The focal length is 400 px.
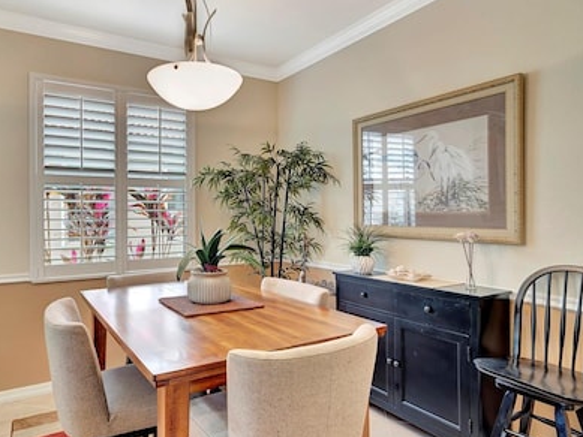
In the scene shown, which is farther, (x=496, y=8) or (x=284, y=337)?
(x=496, y=8)

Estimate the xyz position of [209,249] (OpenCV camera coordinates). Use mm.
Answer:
(-421, 152, 1969)

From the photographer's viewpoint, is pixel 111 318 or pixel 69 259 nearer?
pixel 111 318

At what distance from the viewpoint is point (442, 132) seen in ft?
8.77

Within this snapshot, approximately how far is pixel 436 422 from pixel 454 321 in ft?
1.96

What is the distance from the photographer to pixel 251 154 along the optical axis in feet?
12.7

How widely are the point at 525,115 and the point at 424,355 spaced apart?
140 cm

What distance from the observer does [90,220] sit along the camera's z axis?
2.96m

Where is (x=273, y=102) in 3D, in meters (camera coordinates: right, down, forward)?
(-0.21, -1.19, 4.10)

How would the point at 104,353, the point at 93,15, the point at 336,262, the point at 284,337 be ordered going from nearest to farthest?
the point at 284,337, the point at 104,353, the point at 93,15, the point at 336,262

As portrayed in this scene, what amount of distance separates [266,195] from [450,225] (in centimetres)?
160

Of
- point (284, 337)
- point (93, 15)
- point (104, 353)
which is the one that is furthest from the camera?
point (93, 15)

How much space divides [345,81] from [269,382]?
282cm

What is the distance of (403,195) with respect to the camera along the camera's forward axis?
2915 mm

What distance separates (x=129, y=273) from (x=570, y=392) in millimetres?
2769

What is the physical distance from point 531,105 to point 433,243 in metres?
0.94

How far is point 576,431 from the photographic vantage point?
2.10 meters

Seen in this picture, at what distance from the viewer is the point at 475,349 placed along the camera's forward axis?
2207 millimetres

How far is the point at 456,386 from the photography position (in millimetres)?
2288

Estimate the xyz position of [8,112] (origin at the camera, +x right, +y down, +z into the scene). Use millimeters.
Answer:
(-2036, -761, 2596)

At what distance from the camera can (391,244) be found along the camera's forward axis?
9.90 feet

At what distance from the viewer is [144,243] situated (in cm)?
325
